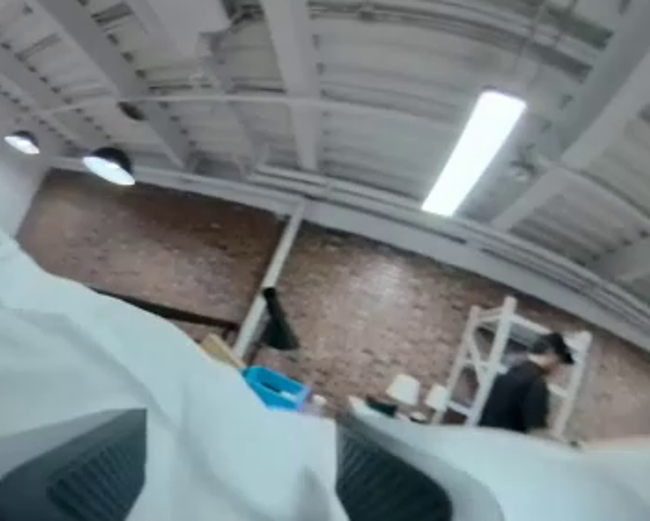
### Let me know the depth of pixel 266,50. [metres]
~1.856 metres

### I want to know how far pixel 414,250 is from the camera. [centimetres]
~308.2 centimetres

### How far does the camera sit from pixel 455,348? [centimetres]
~280.4 centimetres

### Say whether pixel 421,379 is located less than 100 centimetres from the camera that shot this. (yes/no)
no

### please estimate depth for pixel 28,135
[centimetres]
~244.7 centimetres

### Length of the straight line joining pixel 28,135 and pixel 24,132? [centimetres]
~9.3 centimetres

